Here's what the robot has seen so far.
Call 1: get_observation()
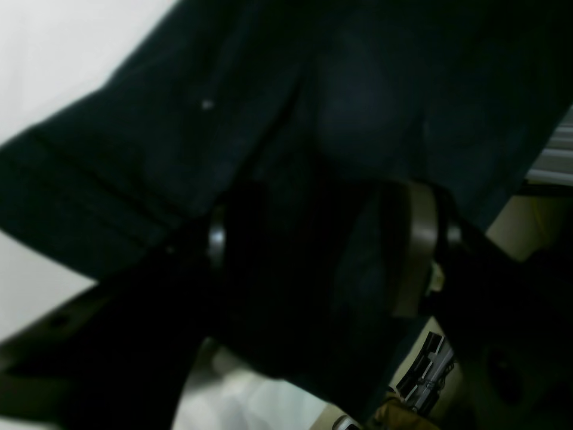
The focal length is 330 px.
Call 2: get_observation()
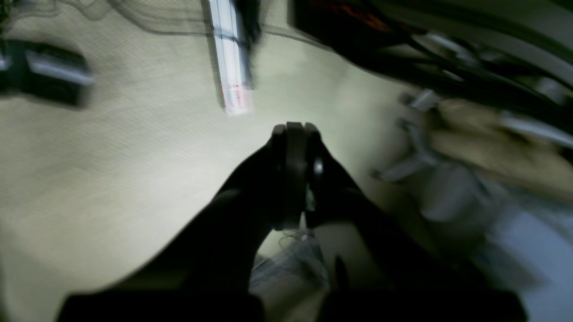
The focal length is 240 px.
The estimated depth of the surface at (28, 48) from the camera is 38.1cm.
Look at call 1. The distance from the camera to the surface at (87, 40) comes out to 11.7cm.
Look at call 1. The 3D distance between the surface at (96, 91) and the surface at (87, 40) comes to 2.0cm.
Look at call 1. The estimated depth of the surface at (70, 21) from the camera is 11.4cm.
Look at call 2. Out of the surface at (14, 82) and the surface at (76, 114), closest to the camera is the surface at (14, 82).
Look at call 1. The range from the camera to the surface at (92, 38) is 11.7cm.
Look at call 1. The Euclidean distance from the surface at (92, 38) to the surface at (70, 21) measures 0.7cm.
